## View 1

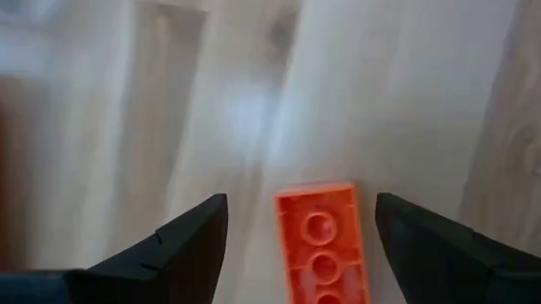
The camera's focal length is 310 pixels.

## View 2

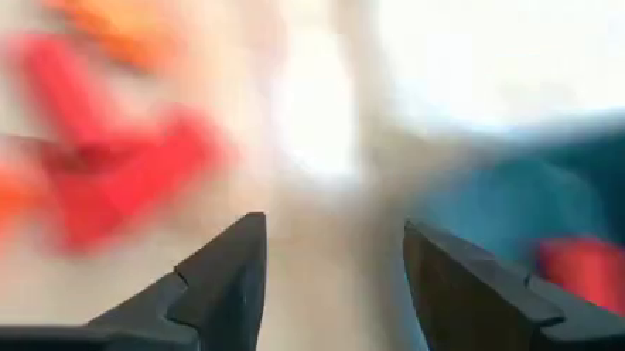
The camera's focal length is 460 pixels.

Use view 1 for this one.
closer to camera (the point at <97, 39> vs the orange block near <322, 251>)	The orange block near <322, 251>.
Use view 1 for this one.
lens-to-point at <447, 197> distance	5.3 inches.
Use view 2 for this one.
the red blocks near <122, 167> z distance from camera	7.7 inches.
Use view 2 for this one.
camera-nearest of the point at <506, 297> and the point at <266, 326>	The point at <506, 297>.
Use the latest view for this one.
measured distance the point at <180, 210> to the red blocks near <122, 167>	1.6 inches.
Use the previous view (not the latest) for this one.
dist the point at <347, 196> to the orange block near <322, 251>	0.9 inches.
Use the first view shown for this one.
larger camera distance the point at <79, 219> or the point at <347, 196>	The point at <79, 219>.
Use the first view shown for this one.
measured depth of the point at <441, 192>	5.3 inches.
